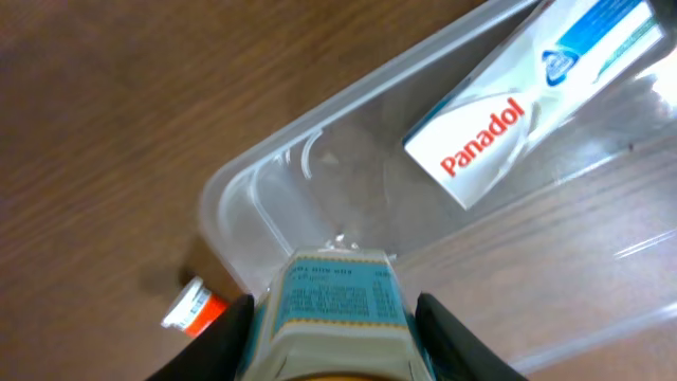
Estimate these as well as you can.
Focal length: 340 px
**If I drew a straight line from the surface at x=329, y=150 to the small teal-and-white labelled box at x=330, y=307, how long would it be (millimeters)? No need to be exact.**
153

**Nearer to camera: the small teal-and-white labelled box at x=330, y=307, or the Panadol box at x=497, y=138?**
small teal-and-white labelled box

**Depth ordering question: the surface at x=641, y=168 in front of the surface at x=568, y=57 relative to the camera?**
No.

**How far away does the surface at x=513, y=76 sit from the point where this was shot (millimeters)? No need to be exact.**
168

**I'm checking: the surface at x=316, y=53 further than 440 mm from the camera?**
No.

**Would you say the surface at x=491, y=192 sits under 160 mm away from the camera?**
No.

